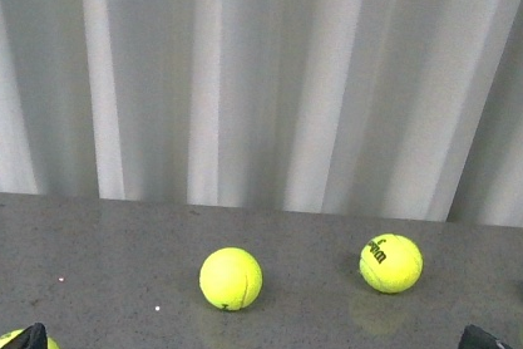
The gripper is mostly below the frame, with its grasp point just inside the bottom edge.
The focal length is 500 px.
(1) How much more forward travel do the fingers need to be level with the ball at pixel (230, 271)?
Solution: about 14in
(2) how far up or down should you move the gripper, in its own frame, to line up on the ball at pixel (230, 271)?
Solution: 9in down
